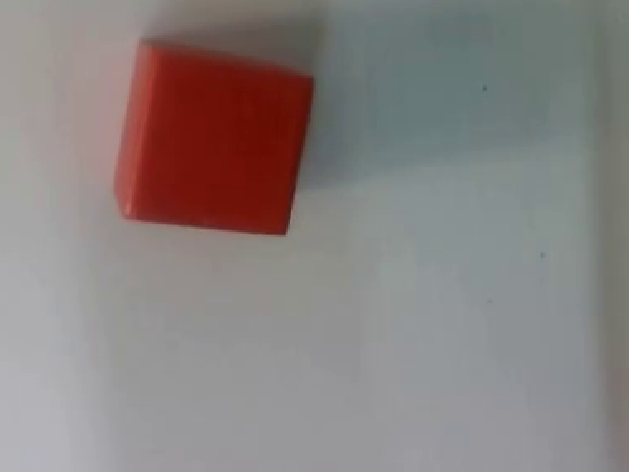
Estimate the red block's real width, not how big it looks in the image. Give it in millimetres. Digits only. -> 31
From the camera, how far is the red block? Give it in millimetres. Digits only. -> 180
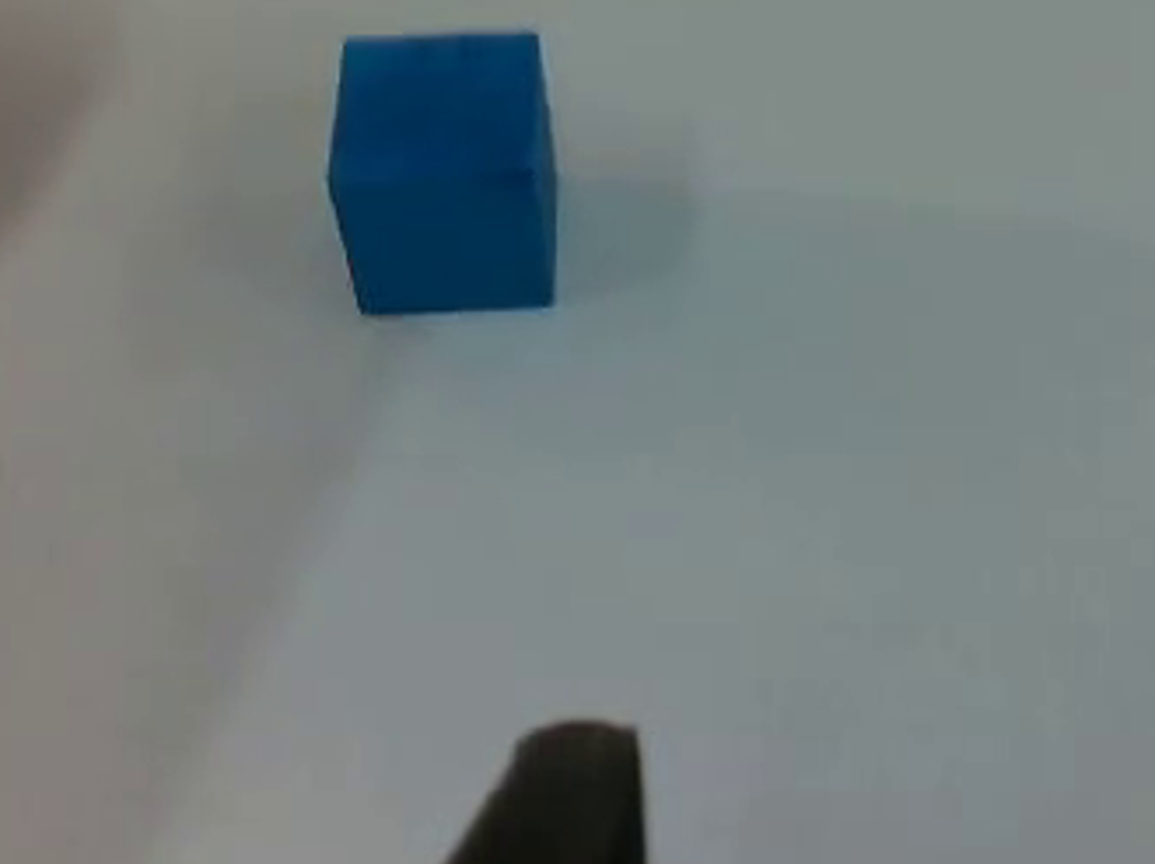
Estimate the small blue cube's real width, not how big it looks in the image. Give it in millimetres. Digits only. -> 51
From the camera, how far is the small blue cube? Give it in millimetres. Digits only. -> 481
